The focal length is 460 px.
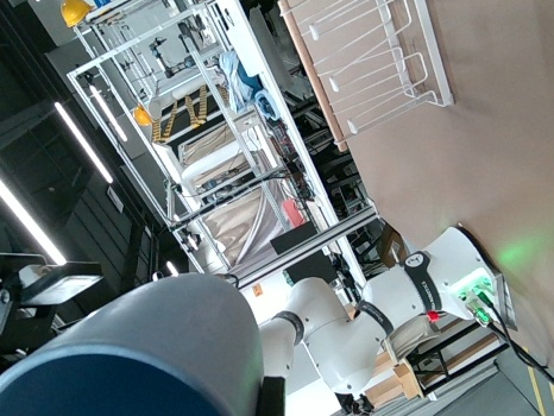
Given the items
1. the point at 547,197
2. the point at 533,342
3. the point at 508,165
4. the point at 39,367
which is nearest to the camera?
the point at 39,367

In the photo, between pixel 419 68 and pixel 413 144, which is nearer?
pixel 419 68

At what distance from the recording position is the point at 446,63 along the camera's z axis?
2.271 ft

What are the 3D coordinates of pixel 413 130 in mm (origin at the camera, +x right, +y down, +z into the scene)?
(282, -160, 952)

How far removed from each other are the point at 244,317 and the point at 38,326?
0.230 m

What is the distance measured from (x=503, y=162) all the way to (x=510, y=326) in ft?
1.528

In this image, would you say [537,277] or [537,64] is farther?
[537,277]

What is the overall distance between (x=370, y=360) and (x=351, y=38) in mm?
643

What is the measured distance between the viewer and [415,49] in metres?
0.751

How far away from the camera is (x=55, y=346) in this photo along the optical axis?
0.113 metres

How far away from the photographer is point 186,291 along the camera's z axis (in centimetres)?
15.6

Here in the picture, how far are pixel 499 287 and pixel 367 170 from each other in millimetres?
686

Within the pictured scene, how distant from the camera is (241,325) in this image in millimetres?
158

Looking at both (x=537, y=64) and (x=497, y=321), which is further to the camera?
(x=497, y=321)

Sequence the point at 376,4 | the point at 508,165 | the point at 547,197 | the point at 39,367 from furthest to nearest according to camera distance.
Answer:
the point at 376,4 → the point at 508,165 → the point at 547,197 → the point at 39,367

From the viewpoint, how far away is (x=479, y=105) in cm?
66.2

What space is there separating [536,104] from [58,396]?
57.6cm

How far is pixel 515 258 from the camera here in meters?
0.786

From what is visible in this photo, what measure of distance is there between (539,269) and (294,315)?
0.441 m

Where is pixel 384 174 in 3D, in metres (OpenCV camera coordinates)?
(0.310, -0.096, 1.326)

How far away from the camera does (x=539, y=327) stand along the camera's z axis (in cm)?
83.2

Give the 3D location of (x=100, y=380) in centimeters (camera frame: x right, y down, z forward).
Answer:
(-6.5, 6.3, 16.6)

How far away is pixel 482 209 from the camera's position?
824 mm
